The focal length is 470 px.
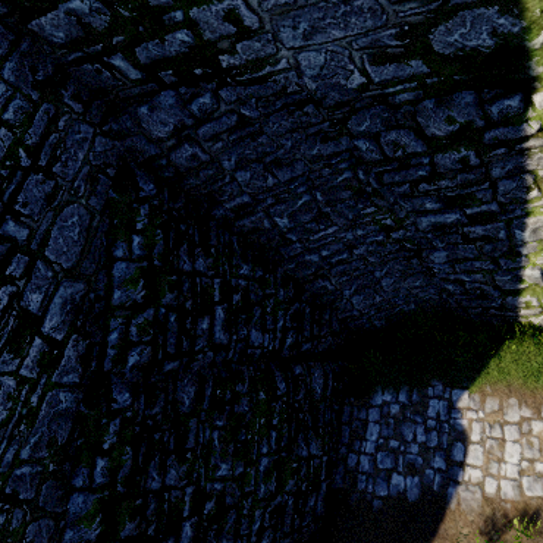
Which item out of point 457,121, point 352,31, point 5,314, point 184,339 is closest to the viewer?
point 352,31

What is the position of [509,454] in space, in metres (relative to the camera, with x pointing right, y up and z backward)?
(4.38, -3.28, -8.61)

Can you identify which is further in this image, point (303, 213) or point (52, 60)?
point (303, 213)

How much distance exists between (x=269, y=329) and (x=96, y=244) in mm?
3478

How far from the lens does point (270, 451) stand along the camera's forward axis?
361 inches

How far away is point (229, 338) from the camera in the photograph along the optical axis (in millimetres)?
8506

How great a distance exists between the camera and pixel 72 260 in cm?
707

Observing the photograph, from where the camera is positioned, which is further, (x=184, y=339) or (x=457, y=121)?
(x=184, y=339)

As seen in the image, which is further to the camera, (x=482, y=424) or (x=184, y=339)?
(x=482, y=424)

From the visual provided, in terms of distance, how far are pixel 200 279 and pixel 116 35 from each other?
392 cm

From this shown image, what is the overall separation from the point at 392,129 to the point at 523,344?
18.3 ft

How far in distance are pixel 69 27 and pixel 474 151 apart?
5502 millimetres

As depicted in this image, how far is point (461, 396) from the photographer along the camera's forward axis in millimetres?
9412

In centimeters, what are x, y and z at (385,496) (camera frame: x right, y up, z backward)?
(229, -428, -966)

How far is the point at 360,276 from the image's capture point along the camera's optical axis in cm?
936

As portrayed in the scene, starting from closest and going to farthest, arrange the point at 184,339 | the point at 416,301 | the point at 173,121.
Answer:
1. the point at 173,121
2. the point at 184,339
3. the point at 416,301

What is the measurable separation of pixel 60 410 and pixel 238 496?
3.40 m

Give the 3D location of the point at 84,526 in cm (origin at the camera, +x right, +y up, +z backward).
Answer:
(-232, -320, -709)

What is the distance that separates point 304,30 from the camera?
5.04 m

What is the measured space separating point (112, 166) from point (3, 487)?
4291 mm

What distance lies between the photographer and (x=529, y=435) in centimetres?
852

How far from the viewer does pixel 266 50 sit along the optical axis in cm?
549

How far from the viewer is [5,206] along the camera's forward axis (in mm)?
6331
